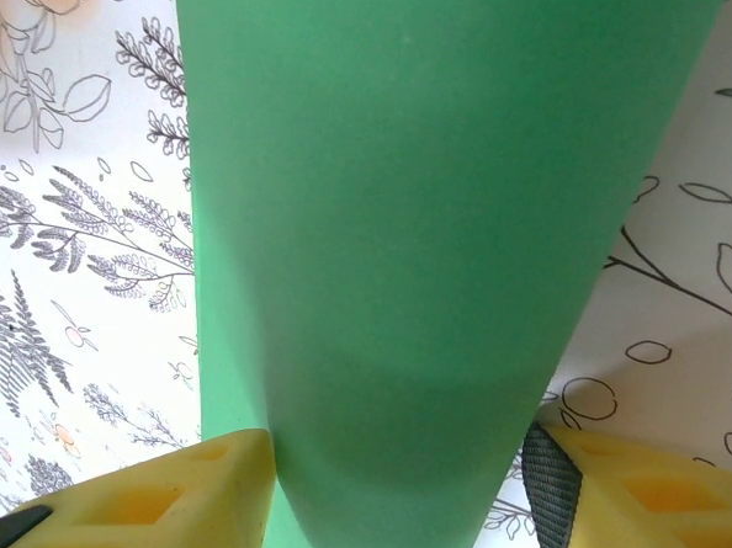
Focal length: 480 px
fingertips → the green paper near (x=425, y=142) (cm): 6
